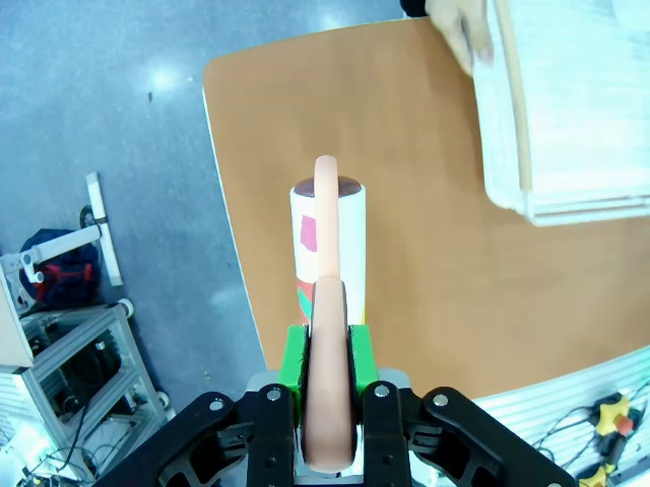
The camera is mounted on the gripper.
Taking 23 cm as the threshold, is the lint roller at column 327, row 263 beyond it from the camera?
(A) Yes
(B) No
(B)
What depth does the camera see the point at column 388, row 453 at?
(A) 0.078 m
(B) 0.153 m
(A)
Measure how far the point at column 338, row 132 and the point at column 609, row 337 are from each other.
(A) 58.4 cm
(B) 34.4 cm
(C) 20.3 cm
(A)
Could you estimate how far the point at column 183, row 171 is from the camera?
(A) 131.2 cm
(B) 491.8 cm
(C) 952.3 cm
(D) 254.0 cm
(A)
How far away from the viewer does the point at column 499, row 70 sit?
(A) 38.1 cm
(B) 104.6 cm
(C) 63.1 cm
(A)
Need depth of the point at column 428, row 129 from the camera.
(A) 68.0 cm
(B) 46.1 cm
(B)
